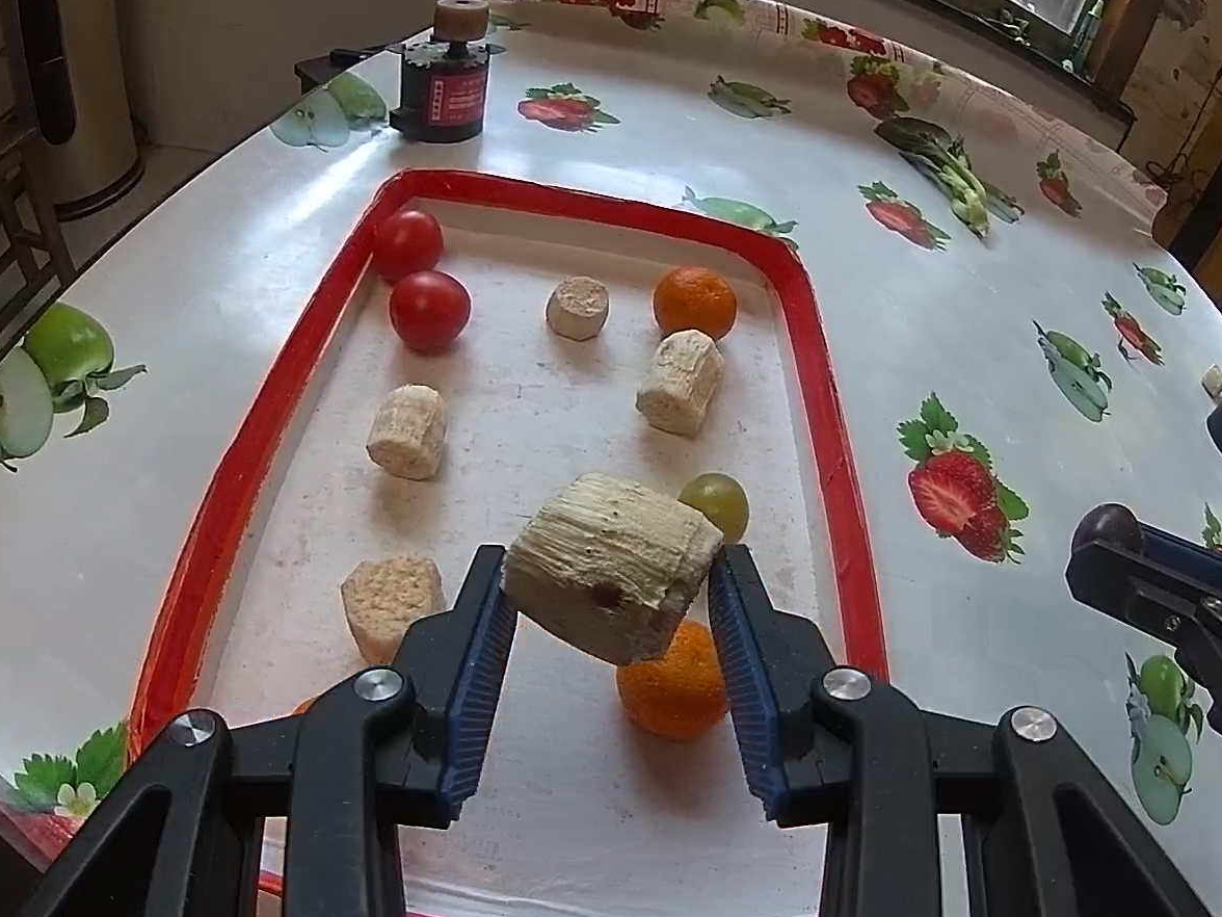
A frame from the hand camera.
So how far away from us is the tray in this picture? A rough figure will do.
149 millimetres.
Quick check: width of the large red tomato at (425, 304)? A rough figure will do.
32 millimetres.
Estimate how far from the lens the large red tomato at (425, 304) is. A rough figure will do.
240 millimetres.
